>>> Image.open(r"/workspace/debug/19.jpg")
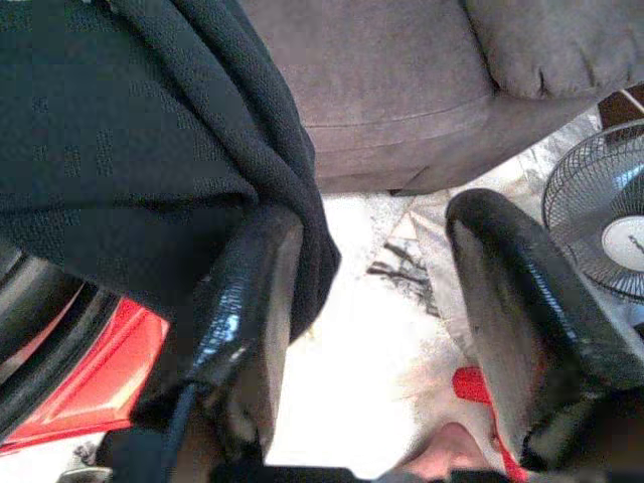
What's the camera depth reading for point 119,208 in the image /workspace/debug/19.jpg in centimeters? 8 cm
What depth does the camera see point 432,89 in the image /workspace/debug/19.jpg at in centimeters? 55 cm
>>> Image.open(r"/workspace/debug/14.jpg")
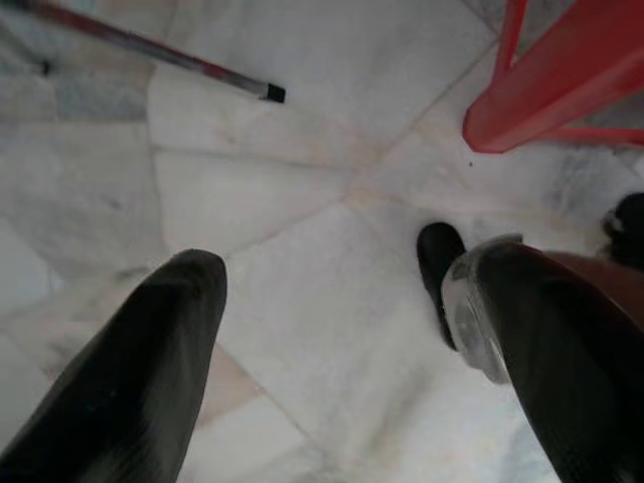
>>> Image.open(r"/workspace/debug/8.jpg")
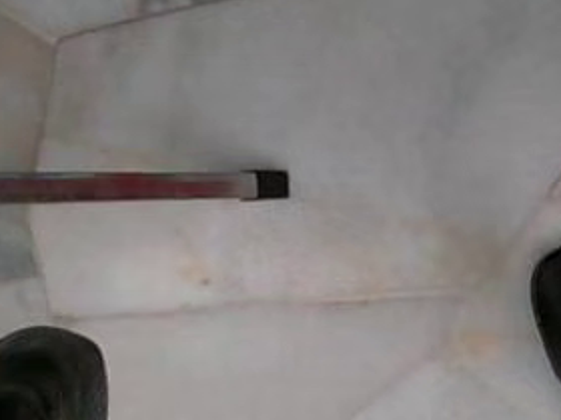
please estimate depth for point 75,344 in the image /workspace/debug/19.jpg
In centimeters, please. 16 cm
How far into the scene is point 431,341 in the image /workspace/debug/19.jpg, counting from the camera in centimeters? 82 cm
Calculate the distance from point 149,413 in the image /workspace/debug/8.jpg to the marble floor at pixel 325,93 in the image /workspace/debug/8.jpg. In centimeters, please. 30 cm
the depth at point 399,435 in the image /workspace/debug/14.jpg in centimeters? 64 cm
